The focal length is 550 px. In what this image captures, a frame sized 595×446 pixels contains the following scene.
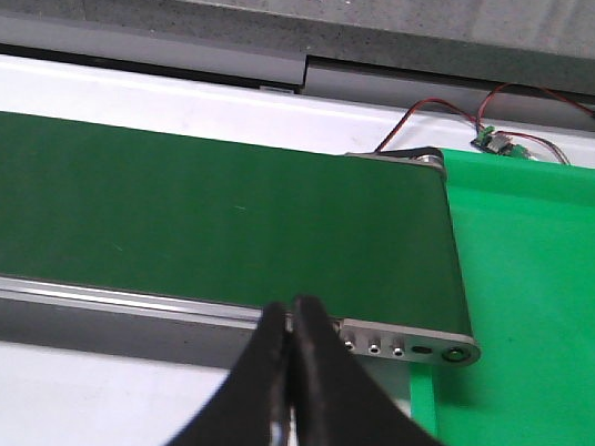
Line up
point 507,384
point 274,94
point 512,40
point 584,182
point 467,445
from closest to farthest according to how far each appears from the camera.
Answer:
point 467,445 → point 507,384 → point 584,182 → point 512,40 → point 274,94

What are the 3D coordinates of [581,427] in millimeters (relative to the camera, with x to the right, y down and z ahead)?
(175, 126, 351)

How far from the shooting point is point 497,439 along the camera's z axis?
13.40 inches

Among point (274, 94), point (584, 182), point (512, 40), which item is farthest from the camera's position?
point (274, 94)

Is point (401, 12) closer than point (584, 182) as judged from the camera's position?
No

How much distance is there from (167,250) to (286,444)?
0.272m

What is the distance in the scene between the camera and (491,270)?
43.4 cm

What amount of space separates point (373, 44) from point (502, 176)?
6.81 inches

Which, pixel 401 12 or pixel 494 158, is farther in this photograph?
pixel 401 12

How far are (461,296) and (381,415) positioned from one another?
273 millimetres

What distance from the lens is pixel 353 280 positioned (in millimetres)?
333

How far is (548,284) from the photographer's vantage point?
1.409 ft

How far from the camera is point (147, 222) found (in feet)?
1.135

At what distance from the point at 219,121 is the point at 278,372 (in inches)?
18.44

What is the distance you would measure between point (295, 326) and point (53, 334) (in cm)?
30.1

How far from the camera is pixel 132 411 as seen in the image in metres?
0.331

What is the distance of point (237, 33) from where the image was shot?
1.721ft

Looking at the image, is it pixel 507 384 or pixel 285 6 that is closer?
pixel 507 384

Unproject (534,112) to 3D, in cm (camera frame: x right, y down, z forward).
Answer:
(24.8, -11.6, 57.7)

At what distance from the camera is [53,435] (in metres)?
0.316

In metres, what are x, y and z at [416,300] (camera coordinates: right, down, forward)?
(0.070, 0.045, 0.327)

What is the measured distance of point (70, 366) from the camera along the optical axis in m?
0.345
